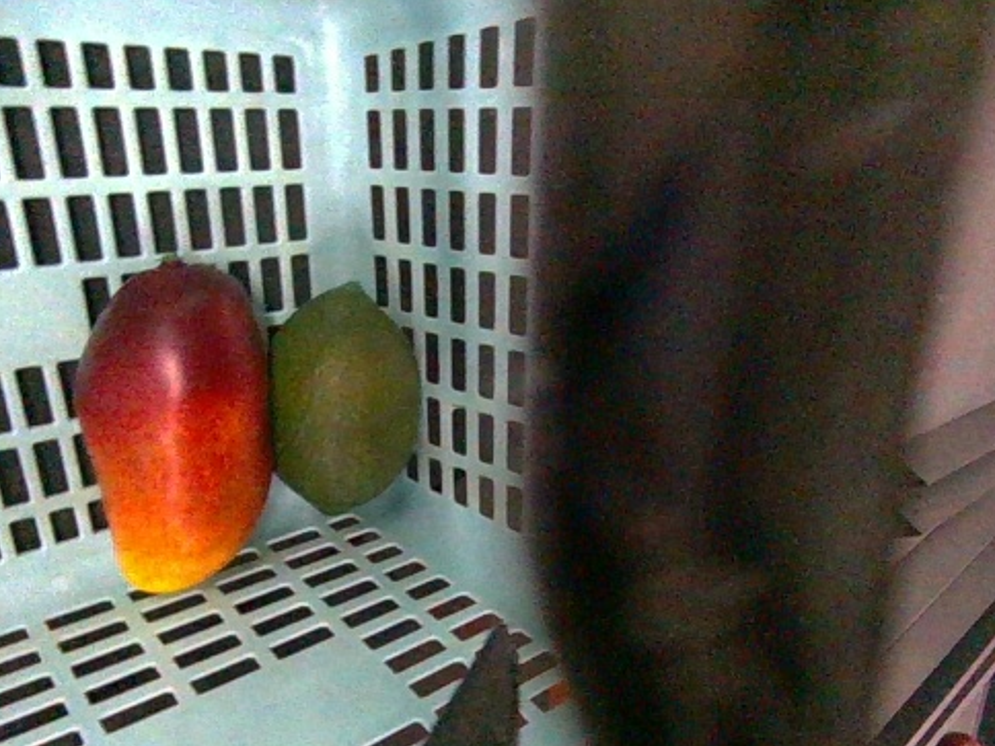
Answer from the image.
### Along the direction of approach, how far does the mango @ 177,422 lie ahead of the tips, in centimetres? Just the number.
16.5

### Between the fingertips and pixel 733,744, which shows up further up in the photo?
the fingertips

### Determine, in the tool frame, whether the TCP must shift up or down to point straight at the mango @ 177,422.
down

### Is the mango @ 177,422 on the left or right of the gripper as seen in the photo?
left

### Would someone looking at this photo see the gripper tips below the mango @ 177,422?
yes

